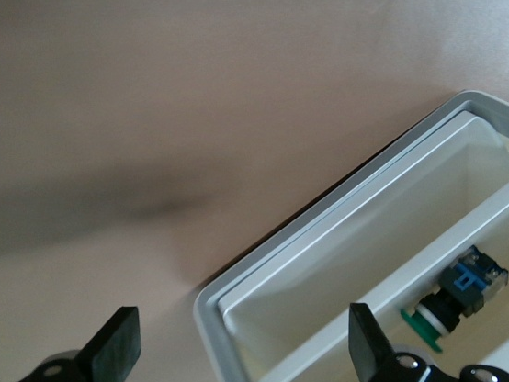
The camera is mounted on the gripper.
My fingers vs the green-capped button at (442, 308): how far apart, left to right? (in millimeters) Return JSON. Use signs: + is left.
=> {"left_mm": -139}
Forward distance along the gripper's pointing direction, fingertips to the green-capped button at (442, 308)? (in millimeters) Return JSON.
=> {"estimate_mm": 94}
